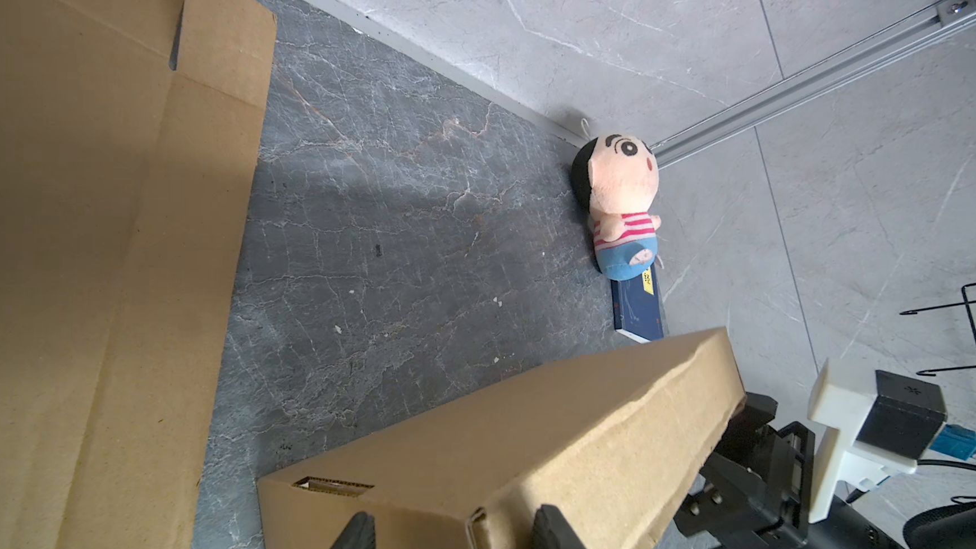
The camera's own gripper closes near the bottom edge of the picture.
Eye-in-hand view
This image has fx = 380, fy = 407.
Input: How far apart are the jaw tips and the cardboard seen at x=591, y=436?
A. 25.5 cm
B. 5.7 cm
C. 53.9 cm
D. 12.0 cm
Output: B.
